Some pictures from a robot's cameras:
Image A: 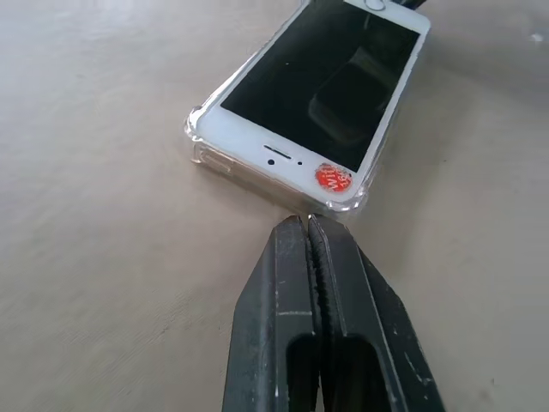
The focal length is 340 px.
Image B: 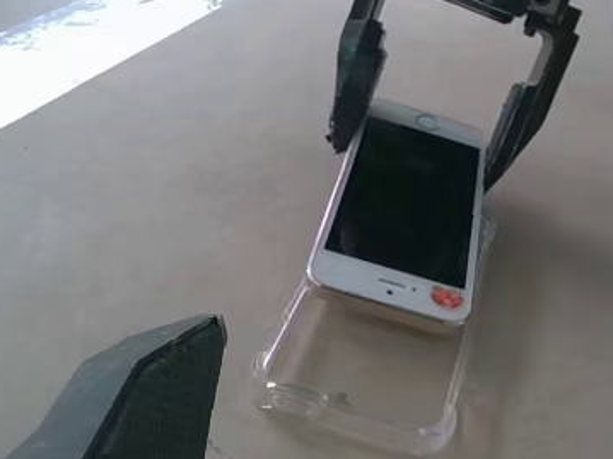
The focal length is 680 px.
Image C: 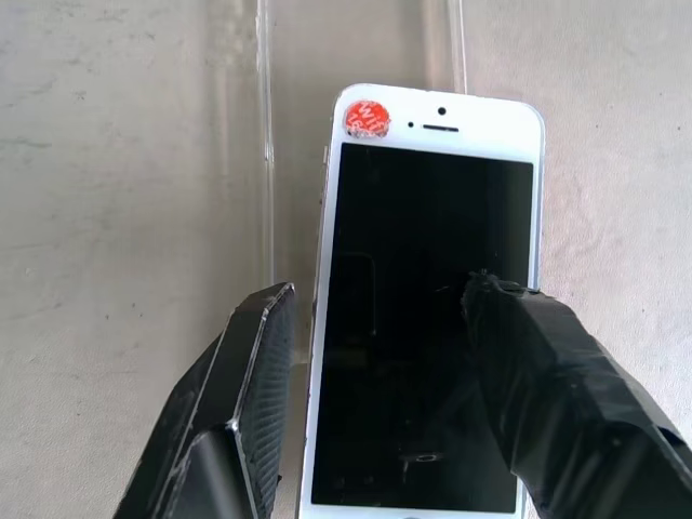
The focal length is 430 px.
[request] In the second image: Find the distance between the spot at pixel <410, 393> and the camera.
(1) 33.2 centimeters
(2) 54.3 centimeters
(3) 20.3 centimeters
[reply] 3
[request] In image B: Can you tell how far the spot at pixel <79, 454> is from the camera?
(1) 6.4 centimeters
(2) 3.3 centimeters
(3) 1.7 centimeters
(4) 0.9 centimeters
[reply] 1
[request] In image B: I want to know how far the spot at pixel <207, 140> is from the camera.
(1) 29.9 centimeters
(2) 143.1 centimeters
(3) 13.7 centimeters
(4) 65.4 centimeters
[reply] 1
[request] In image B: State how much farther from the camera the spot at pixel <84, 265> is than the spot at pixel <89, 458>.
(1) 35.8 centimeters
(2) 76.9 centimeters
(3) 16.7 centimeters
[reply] 3
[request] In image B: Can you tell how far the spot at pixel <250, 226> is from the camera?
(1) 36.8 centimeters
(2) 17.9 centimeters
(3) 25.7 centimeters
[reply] 3
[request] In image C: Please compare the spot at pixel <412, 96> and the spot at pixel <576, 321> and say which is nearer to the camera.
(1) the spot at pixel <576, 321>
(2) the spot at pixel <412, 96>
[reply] 1
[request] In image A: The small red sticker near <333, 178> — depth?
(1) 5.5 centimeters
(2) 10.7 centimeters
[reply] 2
